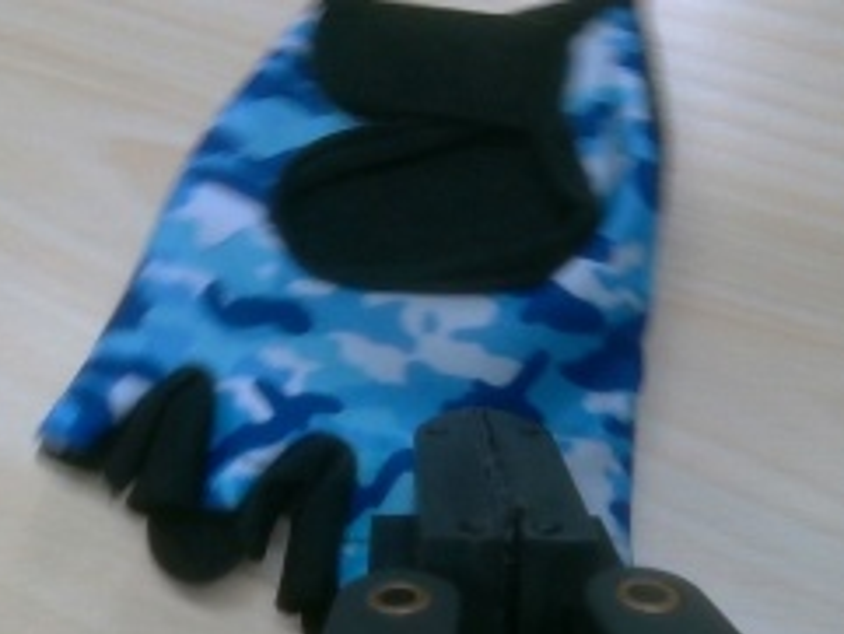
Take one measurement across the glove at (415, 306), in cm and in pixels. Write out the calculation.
Physical size ≈ 8.8 cm
Edges: (120, 306), (646, 306)
Apparent size = 646 - 120 = 526 px
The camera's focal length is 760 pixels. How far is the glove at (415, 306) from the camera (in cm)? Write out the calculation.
Distance from the camera = focal length × physical size / apparent size = 760 × 8.8 / 526 = 12.7 cm
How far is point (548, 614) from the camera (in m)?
0.077
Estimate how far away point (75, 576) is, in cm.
12.1
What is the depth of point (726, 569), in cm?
11.5
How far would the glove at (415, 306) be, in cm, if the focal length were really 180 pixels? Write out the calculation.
Distance from the camera = focal length × physical size / apparent size = 180 × 8.8 / 526 = 3.0 cm
